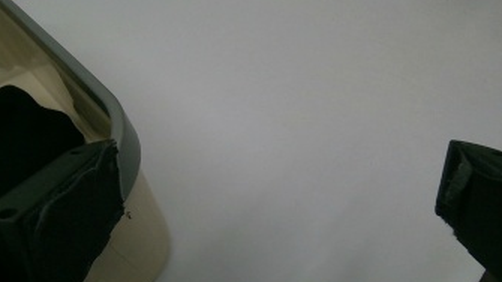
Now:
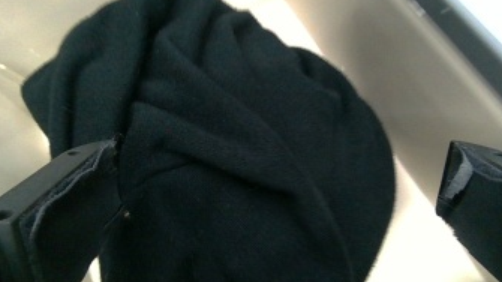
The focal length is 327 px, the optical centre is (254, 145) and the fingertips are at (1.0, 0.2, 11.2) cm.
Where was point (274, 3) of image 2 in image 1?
[25, 76]
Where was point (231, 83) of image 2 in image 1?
out of view
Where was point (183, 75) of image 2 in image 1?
out of view
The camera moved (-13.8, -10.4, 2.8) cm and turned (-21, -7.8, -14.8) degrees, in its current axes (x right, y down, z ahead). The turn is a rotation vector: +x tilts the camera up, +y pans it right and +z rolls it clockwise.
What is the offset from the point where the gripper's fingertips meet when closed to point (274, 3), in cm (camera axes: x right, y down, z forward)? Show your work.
Match in image 1: (25, 76)
Lens distortion: small
Without the rotation = (25, 76) rotated by (21, 7.8, 14.8) degrees = (93, -114)
Shift in x = 93 - 274 = -181 px
Pixels from centre = 93 - 254 = -161 px
Depth = (focal length · move right - pixels from centre · move ahead) / shift = (327 · (-13.8) - (-161) · 2.8) / (-181) = (-4512.6 - (-450.8)) / (-181) = -4061.8 / (-181) = 22.4 cm
Right of the camera = (x - centre x) · depth / focal length = (274 - 254) · 22.4 / 327 = 1.4 cm
Down from the camera = (y - centre y) · depth / focal length = (3 - 145) · 22.4 / 327 = -9.7 cm
From the fingertips = (right, down, depth) - fingertips = (1.4, -9.7, 22.4) - (1.0, 0.2, 11.2) = (0.4, -9.9, 11.2) cm
Between the fingers? no
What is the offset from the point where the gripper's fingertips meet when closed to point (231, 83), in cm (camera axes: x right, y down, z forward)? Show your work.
Match in image 1: out of view, so can't triangulate
Depth by eye ≈ 13.0 cm
Right of the camera = (x - centre x) · depth / focal length = (231 - 254) · 13.0 / 327 = -0.9 cm
Down from the camera = (y - centre y) · depth / focal length = (83 - 145) · 13.0 / 327 = -2.5 cm
From the fingertips = (right, down, depth) - fingertips = (-0.9, -2.5, 13.0) - (1.0, 0.2, 11.2) = (-1.9, -2.7, 1.8) cm
Between the fingers? no
